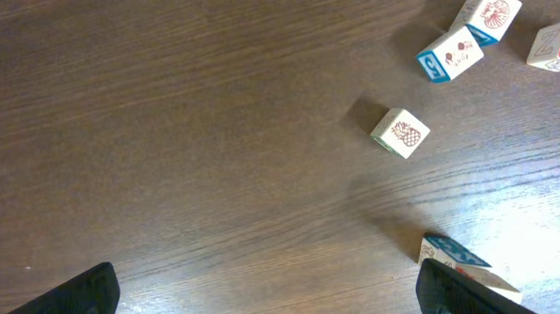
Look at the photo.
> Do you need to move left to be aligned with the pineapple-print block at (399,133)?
no
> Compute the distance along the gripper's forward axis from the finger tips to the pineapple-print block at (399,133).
0.169 meters
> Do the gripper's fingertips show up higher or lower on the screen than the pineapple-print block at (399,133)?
lower
